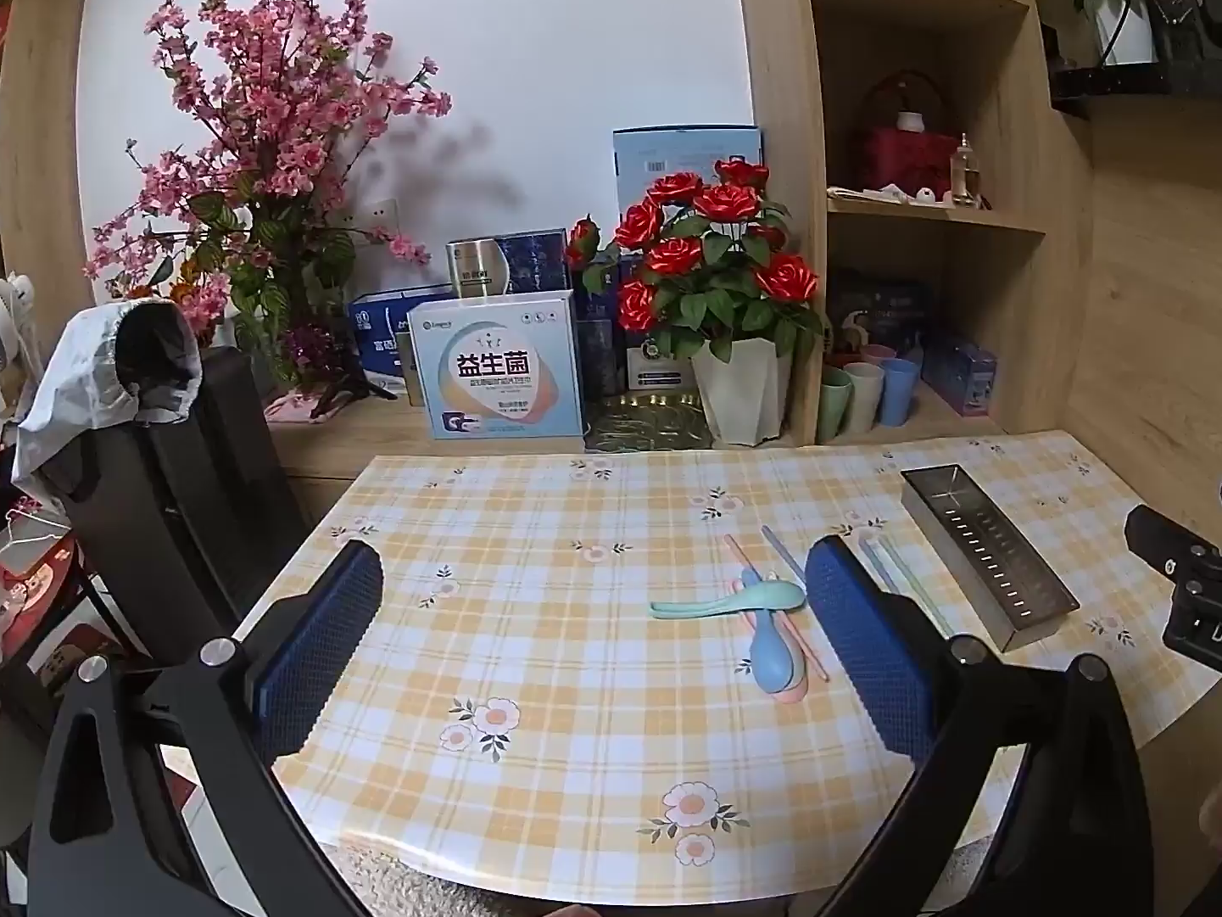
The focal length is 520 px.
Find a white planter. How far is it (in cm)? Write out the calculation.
Pixel: (741, 392)
Edge pixels: (702, 399), (787, 386)
Size in pixels = sqrt((787 - 702)**2 + (399 - 386)**2) = 86 px
True size ~ 13.1 cm
Depth = focal length * true size / size in pixels = 520 * 13.1 / 86 = 79.2 cm
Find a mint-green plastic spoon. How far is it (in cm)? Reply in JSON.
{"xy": [778, 595], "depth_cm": 43.2}
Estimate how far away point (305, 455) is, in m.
0.88
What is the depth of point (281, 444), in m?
0.93
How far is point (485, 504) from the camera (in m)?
0.66
